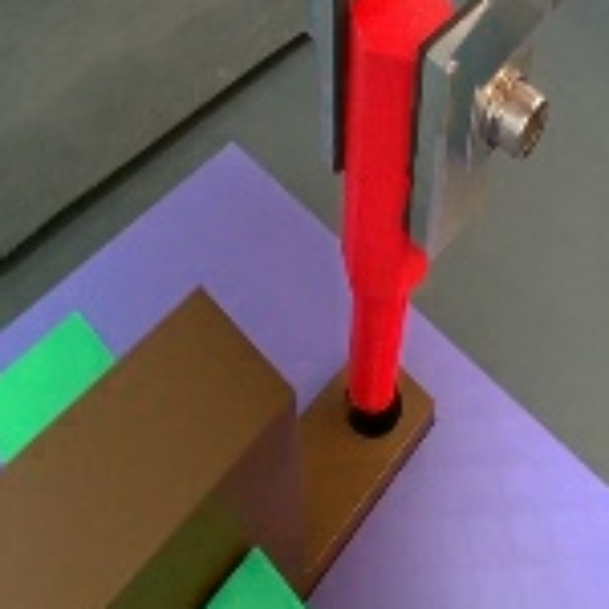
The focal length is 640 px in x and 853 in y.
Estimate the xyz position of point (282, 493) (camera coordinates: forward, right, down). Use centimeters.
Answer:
(13.9, -0.5, 3.1)

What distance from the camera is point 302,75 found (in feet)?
1.301

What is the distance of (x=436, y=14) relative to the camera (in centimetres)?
12.8

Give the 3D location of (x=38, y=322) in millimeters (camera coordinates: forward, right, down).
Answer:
(237, -95, 5)

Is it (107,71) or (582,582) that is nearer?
(582,582)

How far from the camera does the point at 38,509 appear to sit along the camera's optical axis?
4.51 inches

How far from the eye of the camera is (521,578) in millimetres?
184

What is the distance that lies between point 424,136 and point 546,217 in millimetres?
235

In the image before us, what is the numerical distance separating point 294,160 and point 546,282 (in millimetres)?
145

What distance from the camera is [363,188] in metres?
0.142

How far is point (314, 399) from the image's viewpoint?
0.206m

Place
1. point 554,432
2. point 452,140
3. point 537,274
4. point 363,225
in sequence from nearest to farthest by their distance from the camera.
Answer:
point 452,140 < point 363,225 < point 554,432 < point 537,274

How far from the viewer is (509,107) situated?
11.5 centimetres

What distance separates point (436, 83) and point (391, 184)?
1.04 inches

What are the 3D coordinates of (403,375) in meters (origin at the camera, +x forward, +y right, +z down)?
(0.211, 0.033, 0.018)

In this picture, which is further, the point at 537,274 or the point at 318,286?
the point at 537,274

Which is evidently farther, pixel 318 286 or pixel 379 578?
pixel 318 286

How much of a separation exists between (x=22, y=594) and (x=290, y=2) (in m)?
0.346

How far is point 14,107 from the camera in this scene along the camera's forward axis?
32.1 centimetres

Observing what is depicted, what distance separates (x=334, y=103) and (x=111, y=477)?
0.074 m

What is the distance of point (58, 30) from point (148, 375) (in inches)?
9.92

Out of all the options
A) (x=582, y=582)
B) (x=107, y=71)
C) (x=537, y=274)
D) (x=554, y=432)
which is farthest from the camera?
(x=107, y=71)

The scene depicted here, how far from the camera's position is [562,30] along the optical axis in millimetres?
417
